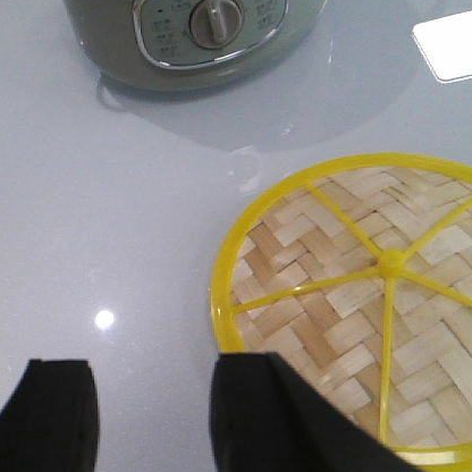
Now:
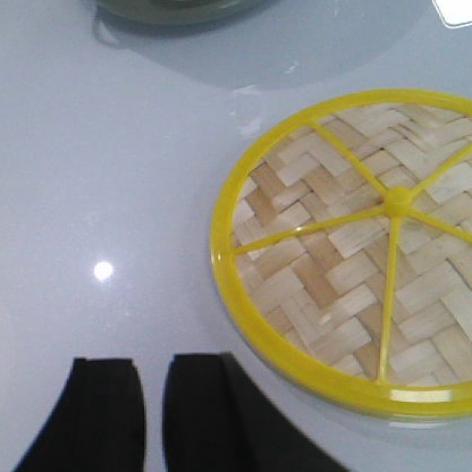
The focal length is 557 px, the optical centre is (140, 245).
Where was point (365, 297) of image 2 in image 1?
[364, 357]
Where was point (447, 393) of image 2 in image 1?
[447, 454]
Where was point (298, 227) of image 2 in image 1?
[297, 287]
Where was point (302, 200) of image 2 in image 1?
[299, 260]
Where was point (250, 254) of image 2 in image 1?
[249, 313]
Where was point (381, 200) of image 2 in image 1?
[376, 261]
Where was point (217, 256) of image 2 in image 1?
[217, 310]
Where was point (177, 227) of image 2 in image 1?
[178, 285]
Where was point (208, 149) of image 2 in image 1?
[207, 208]
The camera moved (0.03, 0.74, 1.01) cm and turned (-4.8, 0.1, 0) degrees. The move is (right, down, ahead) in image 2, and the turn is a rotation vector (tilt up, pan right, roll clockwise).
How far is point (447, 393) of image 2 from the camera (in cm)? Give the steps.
In image 1: (447, 454)
Lens distortion: small
Without the rotation = (447, 454) rotated by (4.8, -0.1, 0) degrees = (437, 402)
Parallax in x = 437 − 447 = -10 px
Pixels from centre = 437 − 140 = 297 px
Depth = (focal length × move right − pixels from centre × move ahead) / parallax = (557 × 0.03 − 297 × 1.01) / (-10) = (16.71 − 299.97) / (-10) = -283.26 / (-10) = 28.3 cm
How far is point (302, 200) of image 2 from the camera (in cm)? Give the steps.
In image 1: (299, 260)
Lens distortion: small
Without the rotation = (299, 260) rotated by (4.8, -0.1, 0) degrees = (298, 213)
Parallax in y = 213 − 200 = 13 px
Pixels from centre = 213 − 245 = -32 px
Depth = (focal length × move down − pixels from centre × move ahead) / parallax = (557 × 0.74 − (-32) × 1.01) / 13 = (412.18 − (-32.32)) / 13 = 444.5 / 13 = 34.2 cm
